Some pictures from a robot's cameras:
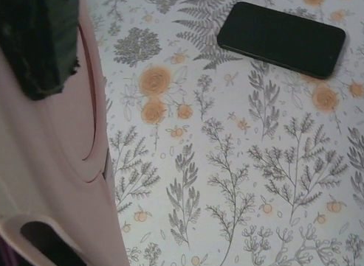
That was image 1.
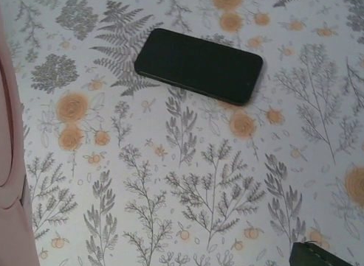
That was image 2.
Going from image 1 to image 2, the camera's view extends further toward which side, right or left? right
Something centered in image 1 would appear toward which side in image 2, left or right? left
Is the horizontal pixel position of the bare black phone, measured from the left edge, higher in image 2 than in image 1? no
